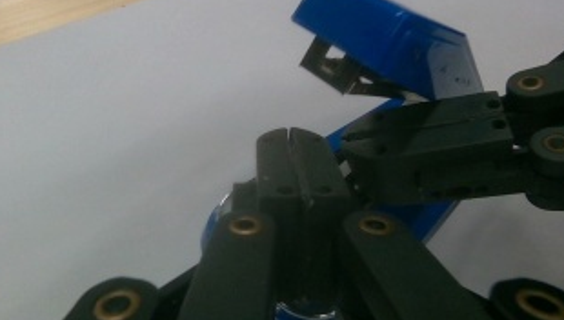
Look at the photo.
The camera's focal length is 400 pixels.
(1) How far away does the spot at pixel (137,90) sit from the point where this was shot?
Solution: Estimated at 19.1 cm.
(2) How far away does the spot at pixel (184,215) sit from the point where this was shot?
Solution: Estimated at 14.9 cm.
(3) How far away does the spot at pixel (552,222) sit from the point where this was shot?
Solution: Estimated at 17.0 cm.
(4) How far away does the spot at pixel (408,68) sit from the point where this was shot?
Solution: Estimated at 9.9 cm.
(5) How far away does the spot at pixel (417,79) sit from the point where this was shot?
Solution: Estimated at 10.3 cm.
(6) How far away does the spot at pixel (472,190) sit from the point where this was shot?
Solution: Estimated at 10.1 cm.
